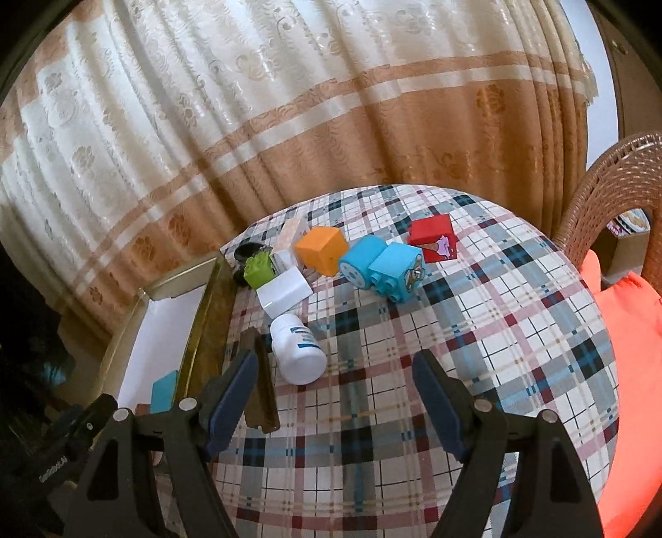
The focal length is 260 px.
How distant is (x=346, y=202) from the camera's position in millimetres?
366

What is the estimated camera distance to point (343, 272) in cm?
24.3

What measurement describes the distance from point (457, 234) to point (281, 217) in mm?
293

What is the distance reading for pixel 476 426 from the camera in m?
0.064

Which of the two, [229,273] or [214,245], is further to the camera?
[214,245]

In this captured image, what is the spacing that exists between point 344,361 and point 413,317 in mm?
65

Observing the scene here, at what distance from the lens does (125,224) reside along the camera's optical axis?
0.501 metres

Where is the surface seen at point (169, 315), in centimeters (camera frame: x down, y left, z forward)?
(4.8, 25.3, 33.2)

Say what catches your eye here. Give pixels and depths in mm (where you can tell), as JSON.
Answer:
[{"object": "red block", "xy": [432, 244], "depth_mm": 212}, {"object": "orange cushion", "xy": [633, 372]}, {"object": "white box", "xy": [286, 291], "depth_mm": 250}, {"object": "brown flat bar", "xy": [259, 385]}, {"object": "plaid tablecloth", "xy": [475, 331], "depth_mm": 159}, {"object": "wicker chair", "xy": [612, 186]}]

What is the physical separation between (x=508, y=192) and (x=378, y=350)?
616 millimetres

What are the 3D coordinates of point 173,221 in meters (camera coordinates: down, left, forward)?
(-0.147, 0.370, 0.489)

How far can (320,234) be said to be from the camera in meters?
0.266

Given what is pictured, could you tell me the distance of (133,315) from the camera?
1.049 feet

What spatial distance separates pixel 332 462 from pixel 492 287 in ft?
0.572

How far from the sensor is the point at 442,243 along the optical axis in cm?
20.8

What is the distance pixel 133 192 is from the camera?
40.6cm

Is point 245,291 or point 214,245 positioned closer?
point 245,291

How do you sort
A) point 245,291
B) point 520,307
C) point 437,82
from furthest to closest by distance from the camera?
1. point 437,82
2. point 245,291
3. point 520,307
